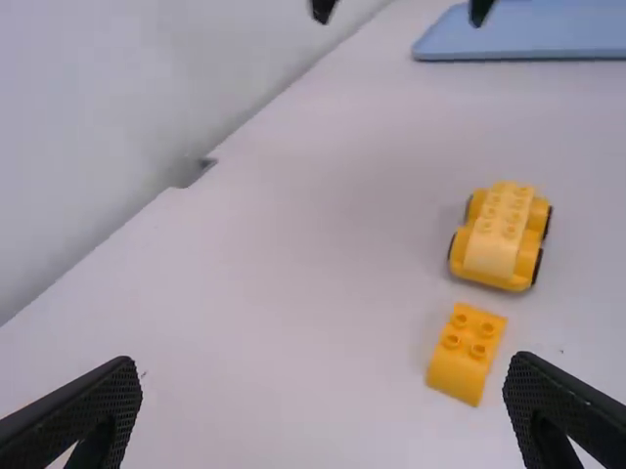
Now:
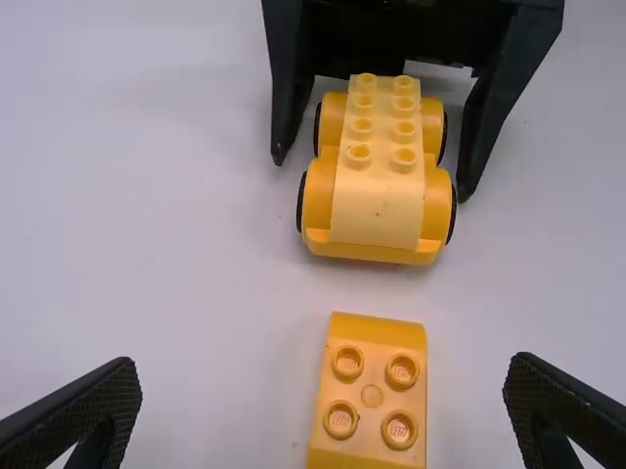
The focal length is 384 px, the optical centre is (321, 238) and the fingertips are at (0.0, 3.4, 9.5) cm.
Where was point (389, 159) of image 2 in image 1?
[502, 231]
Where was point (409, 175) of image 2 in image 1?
[511, 240]
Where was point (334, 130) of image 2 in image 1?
[476, 211]
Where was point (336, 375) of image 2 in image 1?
[453, 325]
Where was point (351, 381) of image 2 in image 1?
[460, 328]
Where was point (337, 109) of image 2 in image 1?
[481, 201]
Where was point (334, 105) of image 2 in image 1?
[479, 197]
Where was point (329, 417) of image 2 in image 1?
[446, 339]
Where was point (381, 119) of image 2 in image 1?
[503, 209]
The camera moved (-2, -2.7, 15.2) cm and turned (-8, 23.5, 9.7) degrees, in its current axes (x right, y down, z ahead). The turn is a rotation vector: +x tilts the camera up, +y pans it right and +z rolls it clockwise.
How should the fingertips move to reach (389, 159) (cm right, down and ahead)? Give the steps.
Match in image 1: (502, 231)
Lens distortion: small
Corrected for the turn = (502, 231) rotated by (8, -23.5, -9.7) degrees = (327, 164)
Shift in x = 327 - 389 = -62 px
Pixels from centre = 327 - 321 = 6 px
Depth = (focal length * move right - pixels from centre * move ahead) / shift = (384 * (-2) - 6 * 15.2) / (-62) = (-768 - 91.2) / (-62) = -859.2 / (-62) = 13.9 cm
Right of the camera = (x - centre x) * depth / focal length = (389 - 321) * 13.9 / 384 = 2.5 cm
Down from the camera = (y - centre y) * depth / focal length = (159 - 238) * 13.9 / 384 = -2.9 cm
From the fingertips = (right, down, depth) - fingertips = (2.5, -2.9, 13.9) - (0.0, 3.4, 9.5) = (2.5, -6.3, 4.4) cm
Between the fingers? no
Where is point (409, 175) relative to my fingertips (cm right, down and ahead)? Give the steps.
Match in image 1: (511, 240)
Lens distortion: small
Corrected for the turn = (511, 240) rotated by (8, -23.5, -9.7) degrees = (335, 172)
Shift in x = 335 - 409 = -74 px
Pixels from centre = 335 - 321 = 14 px
Depth = (focal length * move right - pixels from centre * move ahead) / shift = (384 * (-2) - 14 * 15.2) / (-74) = (-768 - 212.8) / (-74) = -980.8 / (-74) = 13.3 cm
Right of the camera = (x - centre x) * depth / focal length = (409 - 321) * 13.3 / 384 = 3.0 cm
Down from the camera = (y - centre y) * depth / focal length = (175 - 238) * 13.3 / 384 = -2.2 cm
From the fingertips = (right, down, depth) - fingertips = (3.0, -2.2, 13.3) - (0.0, 3.4, 9.5) = (3.0, -5.6, 3.8) cm
Between the fingers? no
